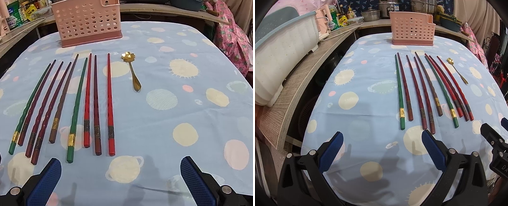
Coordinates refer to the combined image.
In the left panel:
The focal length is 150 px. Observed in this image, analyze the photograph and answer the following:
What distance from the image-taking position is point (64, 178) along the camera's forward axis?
0.145 metres

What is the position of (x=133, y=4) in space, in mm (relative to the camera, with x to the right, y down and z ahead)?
(47, -580, 725)

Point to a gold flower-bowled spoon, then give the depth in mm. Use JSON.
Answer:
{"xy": [133, 70], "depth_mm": 279}

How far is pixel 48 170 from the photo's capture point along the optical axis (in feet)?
0.267

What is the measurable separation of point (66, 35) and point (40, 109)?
0.857 feet

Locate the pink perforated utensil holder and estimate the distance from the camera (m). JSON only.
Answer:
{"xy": [89, 22], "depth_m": 0.353}

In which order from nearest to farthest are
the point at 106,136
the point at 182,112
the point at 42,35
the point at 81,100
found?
the point at 106,136 → the point at 182,112 → the point at 81,100 → the point at 42,35

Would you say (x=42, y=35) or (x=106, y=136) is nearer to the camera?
(x=106, y=136)

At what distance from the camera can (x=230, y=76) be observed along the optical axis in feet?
0.879

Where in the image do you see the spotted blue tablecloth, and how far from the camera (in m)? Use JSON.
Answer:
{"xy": [191, 110], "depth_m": 0.205}

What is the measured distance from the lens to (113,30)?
0.388 meters

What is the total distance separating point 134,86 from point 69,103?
4.37 inches

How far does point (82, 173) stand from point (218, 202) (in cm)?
14.3

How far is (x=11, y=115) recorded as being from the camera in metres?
0.218

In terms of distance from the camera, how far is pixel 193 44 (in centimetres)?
37.1

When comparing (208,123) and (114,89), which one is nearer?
(208,123)

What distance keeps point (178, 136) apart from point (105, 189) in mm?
111

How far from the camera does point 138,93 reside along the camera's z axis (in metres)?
0.236

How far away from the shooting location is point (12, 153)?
0.542 ft

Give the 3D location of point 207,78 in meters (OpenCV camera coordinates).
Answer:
(0.161, -0.051, 0.259)
